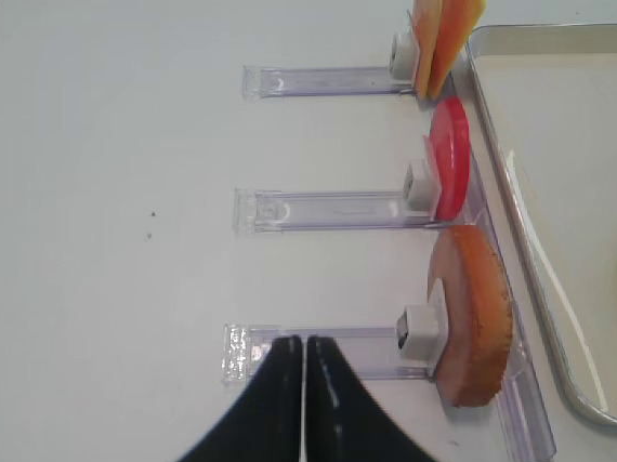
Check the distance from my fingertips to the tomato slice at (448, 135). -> about 24.6 centimeters
